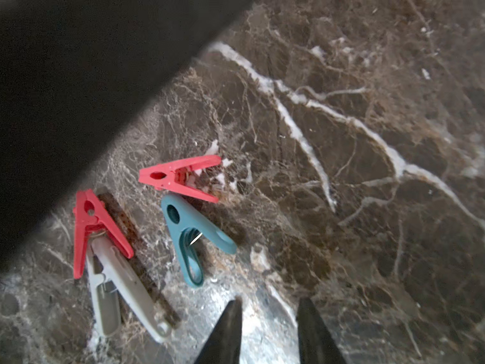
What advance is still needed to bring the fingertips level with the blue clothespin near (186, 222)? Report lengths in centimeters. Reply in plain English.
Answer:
The gripper's remaining advance to be level with the blue clothespin near (186, 222) is 4.6 cm.
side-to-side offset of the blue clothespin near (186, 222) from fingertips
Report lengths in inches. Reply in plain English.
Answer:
Compared with the fingertips, the blue clothespin near (186, 222) sits off to the side by 2.0 in to the left.
